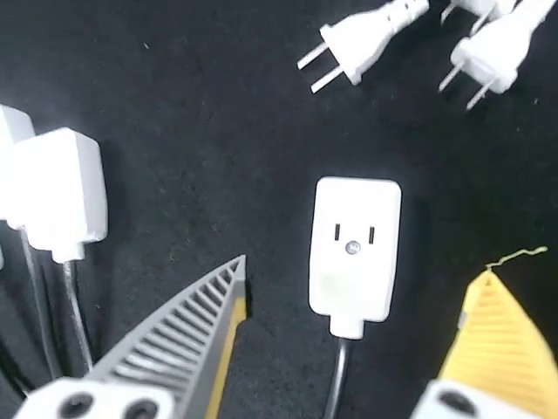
The white outlet socket seen at (356,244) lies at roughly 14.4 centimetres from the camera.
The camera sees the surface at (274,168) at a depth of 17.4 centimetres.
Seen from the camera, the surface at (399,98) lies at a depth of 16.5 centimetres.
From the viewpoint of this photo, the surface at (481,165) is 15.4 centimetres away.
The distance between the lens and the surface at (64,345) is 18.7 centimetres.
The surface at (289,102) appears at a camera distance of 17.5 centimetres.
